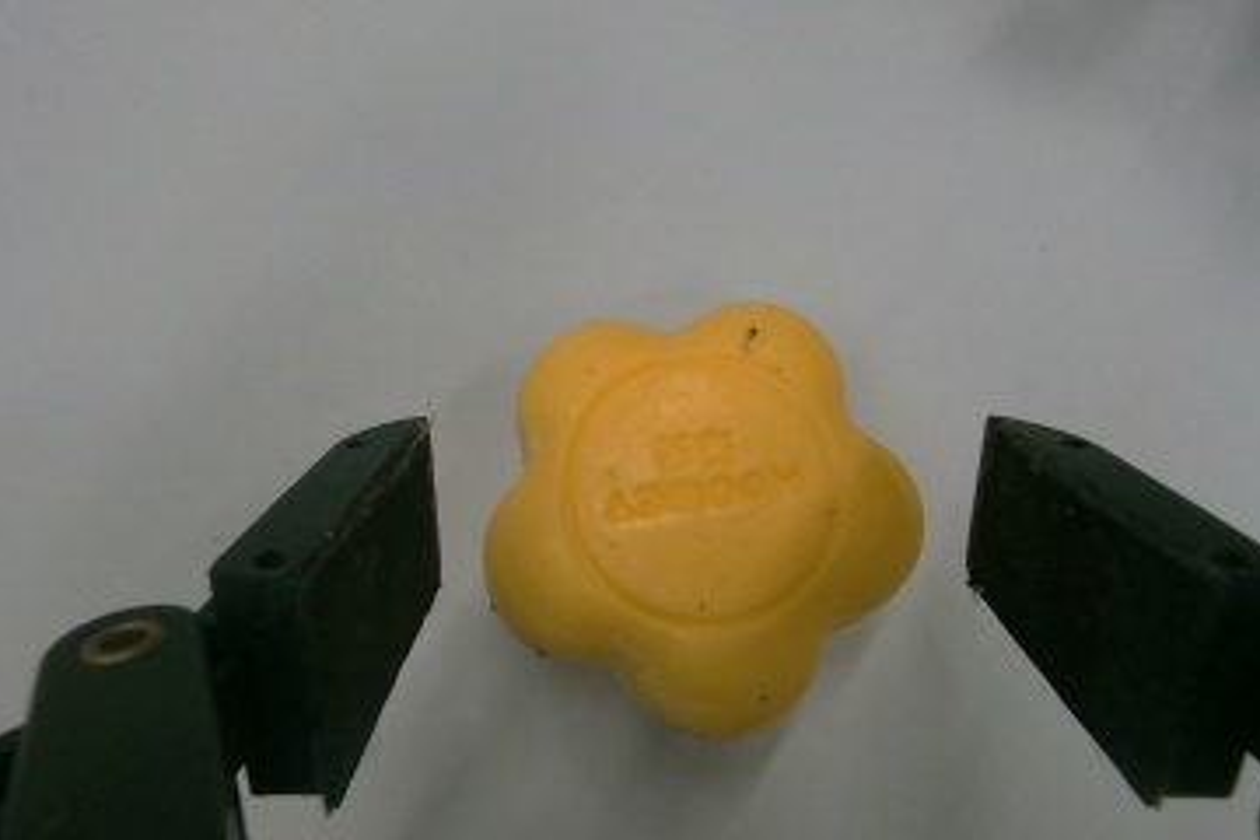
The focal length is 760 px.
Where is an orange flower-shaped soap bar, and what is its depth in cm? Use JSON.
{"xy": [708, 523], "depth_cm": 10.3}
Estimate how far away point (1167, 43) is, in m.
0.169
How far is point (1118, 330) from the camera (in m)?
0.148
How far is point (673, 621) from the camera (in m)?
0.100
